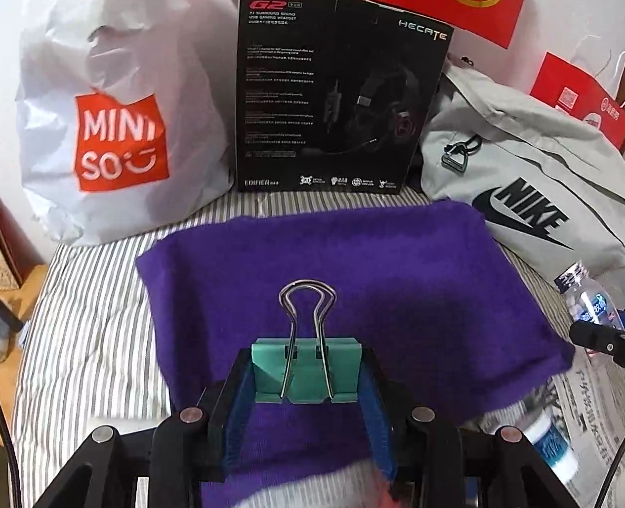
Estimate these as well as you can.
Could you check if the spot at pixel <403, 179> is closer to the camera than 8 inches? No
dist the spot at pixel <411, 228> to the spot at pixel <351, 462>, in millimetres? 237 millimetres
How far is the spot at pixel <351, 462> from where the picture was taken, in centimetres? 16.2 centimetres
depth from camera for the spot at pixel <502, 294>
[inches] 10.8 inches
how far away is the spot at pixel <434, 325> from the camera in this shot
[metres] 0.246 metres
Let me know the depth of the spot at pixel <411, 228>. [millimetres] 315 millimetres
